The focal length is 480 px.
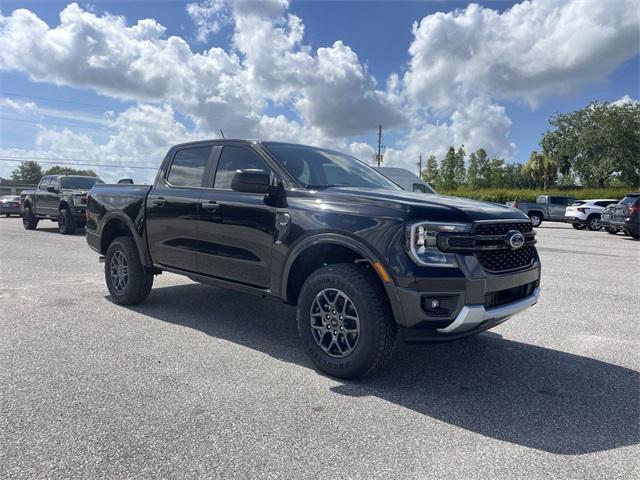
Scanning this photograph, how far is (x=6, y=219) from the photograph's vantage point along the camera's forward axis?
24.9m

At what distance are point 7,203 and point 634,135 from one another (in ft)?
165

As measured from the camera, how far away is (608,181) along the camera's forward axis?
1901 inches

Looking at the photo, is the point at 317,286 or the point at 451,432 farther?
the point at 317,286

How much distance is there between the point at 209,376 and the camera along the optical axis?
142 inches

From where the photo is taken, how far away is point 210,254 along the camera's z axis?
4.66 metres

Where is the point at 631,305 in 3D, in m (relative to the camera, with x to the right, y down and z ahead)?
(3.99, 0.84, 6.15)

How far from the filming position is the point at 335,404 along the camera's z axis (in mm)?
3191

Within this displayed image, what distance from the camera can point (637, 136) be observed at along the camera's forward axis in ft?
146

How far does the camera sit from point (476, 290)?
10.6 ft

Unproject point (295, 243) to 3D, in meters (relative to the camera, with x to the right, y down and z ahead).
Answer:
(-0.20, 0.03, 3.85)

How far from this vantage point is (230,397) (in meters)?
3.24

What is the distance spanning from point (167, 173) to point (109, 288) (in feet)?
5.44

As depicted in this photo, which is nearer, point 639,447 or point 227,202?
point 639,447

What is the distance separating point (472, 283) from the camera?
3.21 metres

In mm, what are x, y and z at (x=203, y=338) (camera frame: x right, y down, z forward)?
(-1105, 934, 4555)

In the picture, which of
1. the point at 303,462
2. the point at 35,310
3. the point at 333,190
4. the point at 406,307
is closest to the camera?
the point at 303,462

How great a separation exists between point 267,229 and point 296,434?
1.83 meters

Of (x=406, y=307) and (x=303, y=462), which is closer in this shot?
(x=303, y=462)

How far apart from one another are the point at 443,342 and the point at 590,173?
172 ft

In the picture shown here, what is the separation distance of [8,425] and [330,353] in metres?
2.09

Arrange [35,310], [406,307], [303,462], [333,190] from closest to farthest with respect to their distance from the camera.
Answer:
1. [303,462]
2. [406,307]
3. [333,190]
4. [35,310]

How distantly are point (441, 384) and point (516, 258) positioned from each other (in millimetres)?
1115
